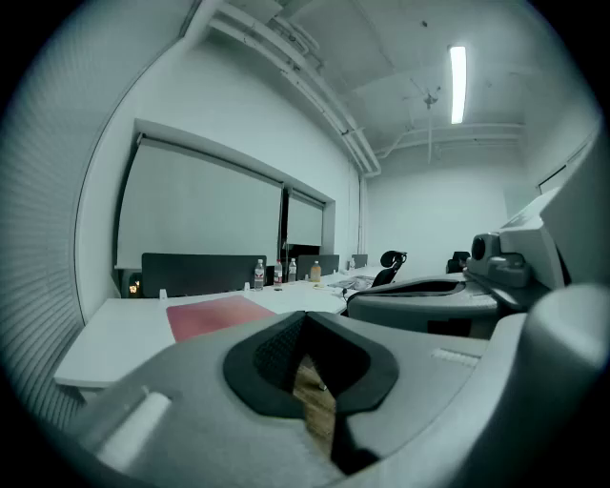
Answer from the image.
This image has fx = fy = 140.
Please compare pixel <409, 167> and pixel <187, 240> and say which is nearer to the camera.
Pixel <187, 240>

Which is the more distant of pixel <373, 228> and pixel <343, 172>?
Pixel <373, 228>

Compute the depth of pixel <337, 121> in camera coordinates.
Approximately 1.49 metres

